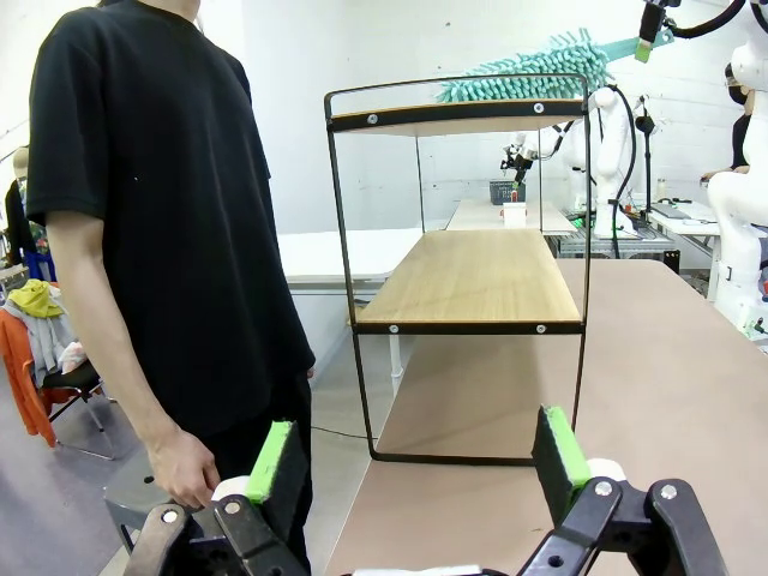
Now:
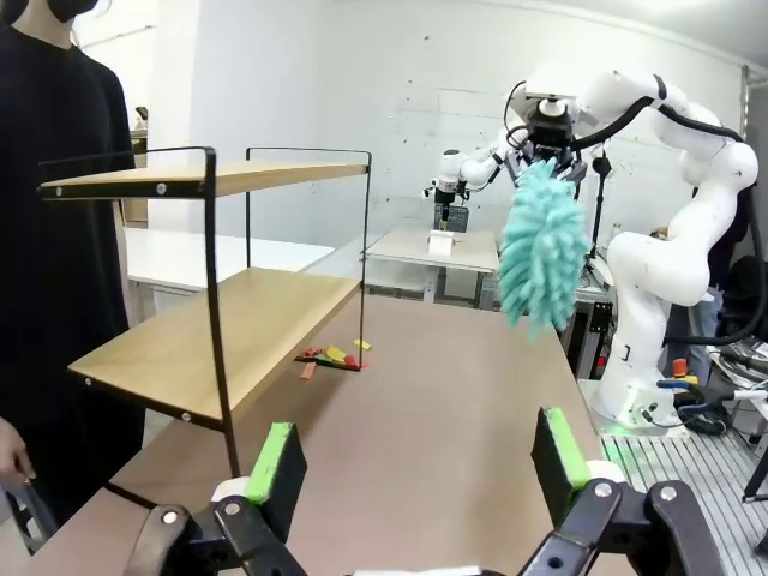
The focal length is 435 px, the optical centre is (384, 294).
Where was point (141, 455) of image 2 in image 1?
[393, 421]
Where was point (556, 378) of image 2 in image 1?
[693, 300]
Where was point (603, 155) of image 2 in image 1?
[644, 113]
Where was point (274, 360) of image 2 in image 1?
[559, 282]
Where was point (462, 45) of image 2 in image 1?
[484, 26]
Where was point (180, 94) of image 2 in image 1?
hidden
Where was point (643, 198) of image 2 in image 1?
[678, 152]
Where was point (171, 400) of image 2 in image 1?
[517, 319]
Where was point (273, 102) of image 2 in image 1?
[316, 103]
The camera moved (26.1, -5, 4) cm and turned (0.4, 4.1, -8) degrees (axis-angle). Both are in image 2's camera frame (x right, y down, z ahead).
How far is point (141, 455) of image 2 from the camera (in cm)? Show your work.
Match in image 1: (393, 421)
Lens distortion: too large to triangulate
Estimated depth ≈ 46.1 cm
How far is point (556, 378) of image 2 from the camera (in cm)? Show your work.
Match in image 1: (693, 300)
Lens distortion: too large to triangulate
Estimated depth ≈ 74.0 cm
